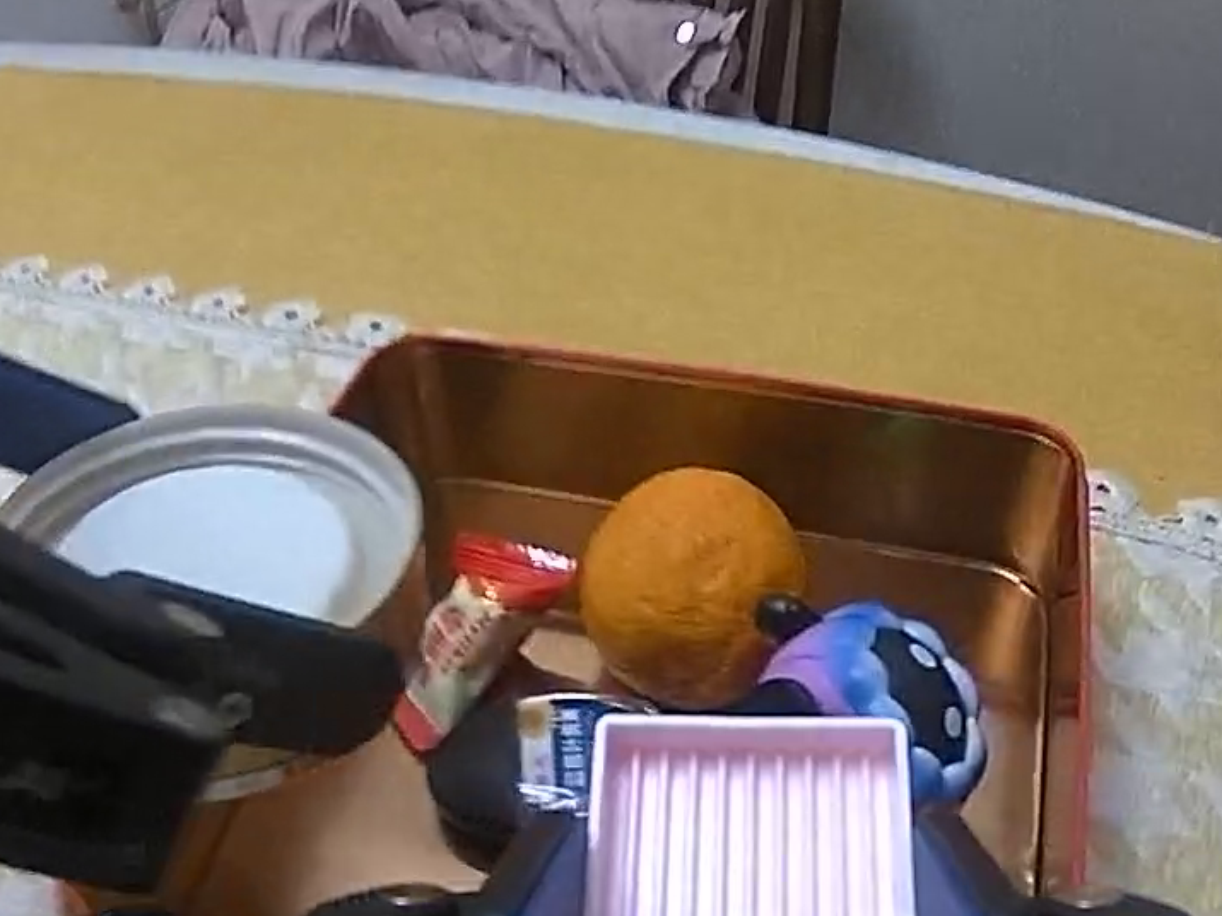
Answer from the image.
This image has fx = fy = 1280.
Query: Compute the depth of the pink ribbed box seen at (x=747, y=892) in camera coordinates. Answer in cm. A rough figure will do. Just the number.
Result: 15
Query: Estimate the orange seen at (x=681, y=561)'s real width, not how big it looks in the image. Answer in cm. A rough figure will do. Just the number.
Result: 4
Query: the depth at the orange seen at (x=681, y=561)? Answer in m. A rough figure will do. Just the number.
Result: 0.27
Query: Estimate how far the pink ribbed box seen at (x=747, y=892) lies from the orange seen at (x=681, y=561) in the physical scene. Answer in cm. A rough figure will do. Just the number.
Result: 13
